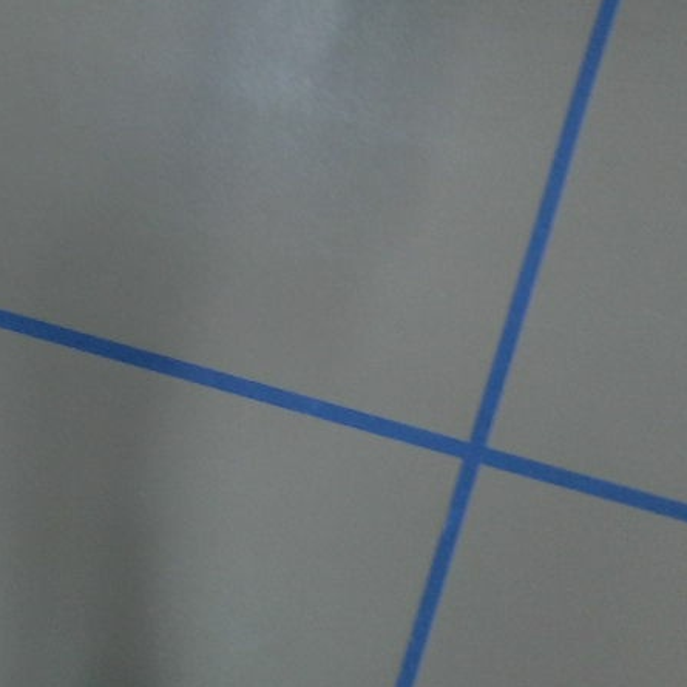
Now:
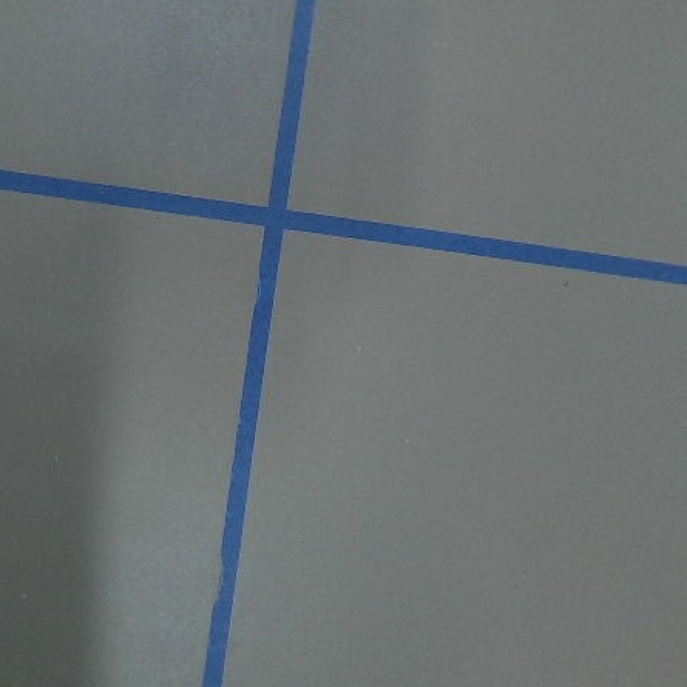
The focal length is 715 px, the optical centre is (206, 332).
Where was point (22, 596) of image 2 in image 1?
out of view
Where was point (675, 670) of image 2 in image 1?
out of view
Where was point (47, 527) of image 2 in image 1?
out of view
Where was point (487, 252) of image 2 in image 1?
out of view
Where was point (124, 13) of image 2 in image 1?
[459, 330]
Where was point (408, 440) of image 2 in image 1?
out of view
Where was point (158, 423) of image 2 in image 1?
out of view
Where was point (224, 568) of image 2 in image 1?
out of view
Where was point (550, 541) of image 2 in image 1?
out of view
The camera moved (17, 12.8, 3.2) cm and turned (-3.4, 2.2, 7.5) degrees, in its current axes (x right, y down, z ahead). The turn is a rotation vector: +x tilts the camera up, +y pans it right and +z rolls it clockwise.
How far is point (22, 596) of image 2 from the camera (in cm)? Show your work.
Match in image 1: out of view, so can't triangulate
Depth by eye ≈ 38.2 cm
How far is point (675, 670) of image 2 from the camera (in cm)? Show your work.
Match in image 1: out of view, so can't triangulate
Depth by eye ≈ 40.5 cm
